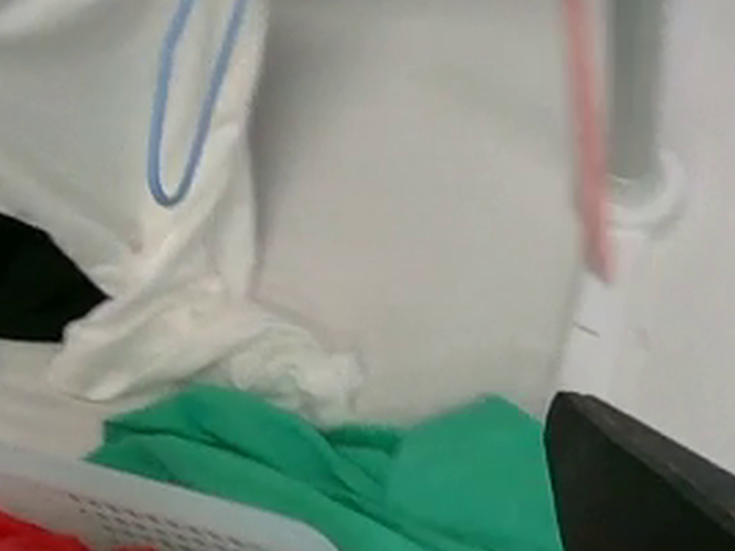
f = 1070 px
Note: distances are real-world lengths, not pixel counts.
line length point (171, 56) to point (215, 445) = 8.0 inches
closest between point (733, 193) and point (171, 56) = point (171, 56)
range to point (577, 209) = 24.7 inches
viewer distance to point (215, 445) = 22.1 inches
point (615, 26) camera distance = 18.5 inches
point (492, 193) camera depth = 25.2 inches
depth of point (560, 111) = 25.8 inches
